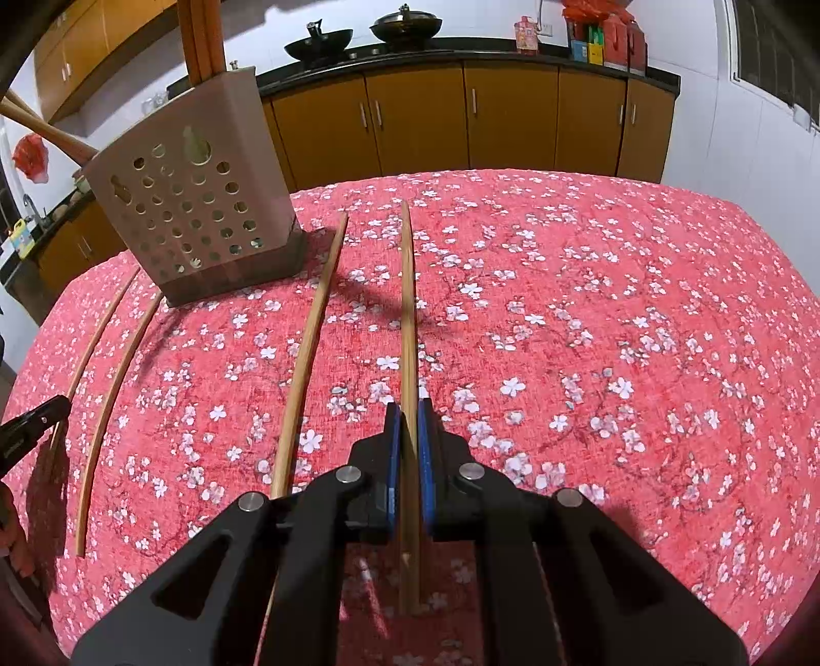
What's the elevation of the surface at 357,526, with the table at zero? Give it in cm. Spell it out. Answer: four centimetres
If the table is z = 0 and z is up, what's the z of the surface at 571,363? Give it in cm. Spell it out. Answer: zero centimetres
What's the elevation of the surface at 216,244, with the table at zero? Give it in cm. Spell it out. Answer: four centimetres
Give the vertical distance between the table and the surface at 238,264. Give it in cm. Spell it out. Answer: two centimetres
